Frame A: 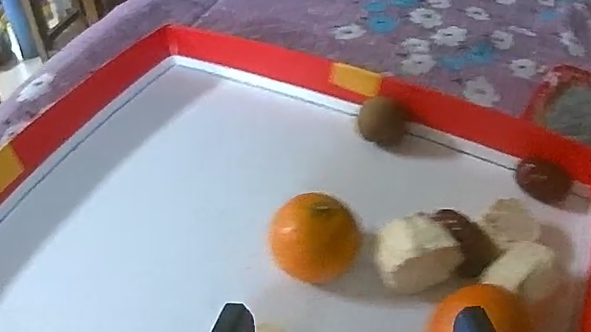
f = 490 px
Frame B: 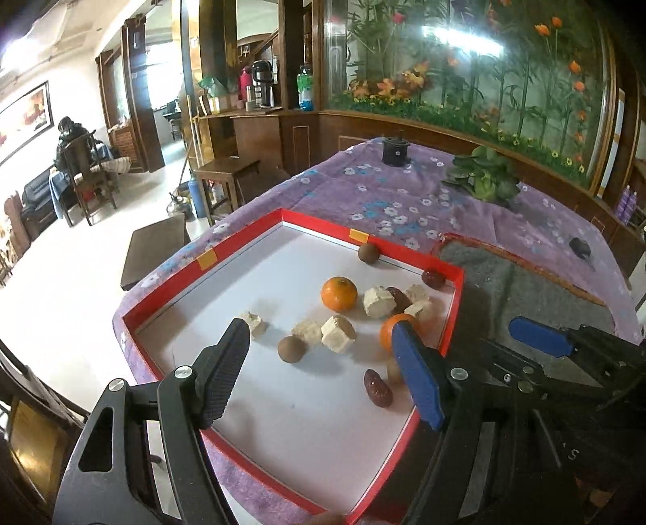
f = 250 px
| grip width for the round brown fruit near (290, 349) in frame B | 2.2 cm. |
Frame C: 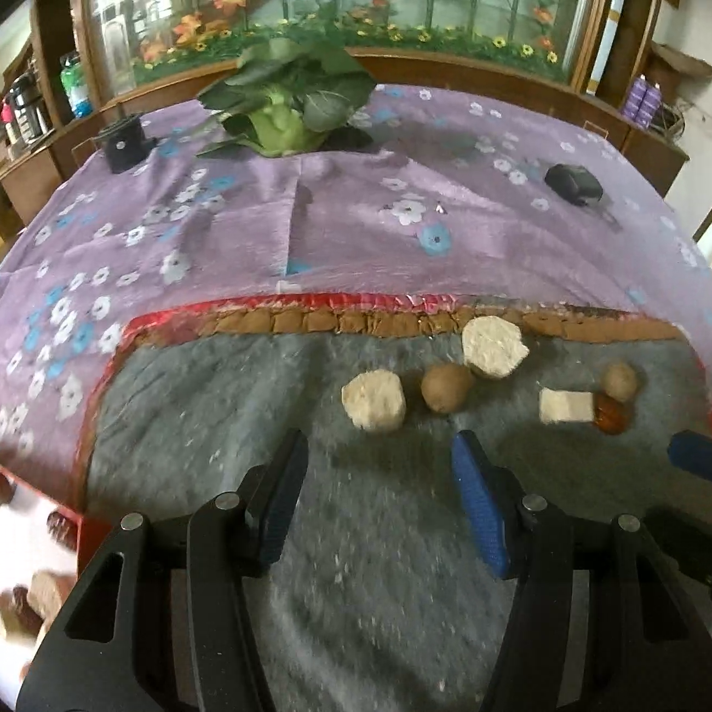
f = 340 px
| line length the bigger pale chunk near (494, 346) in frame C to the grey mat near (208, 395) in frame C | 13.1 cm. |
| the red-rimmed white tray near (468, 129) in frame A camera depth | 22.9 cm. |
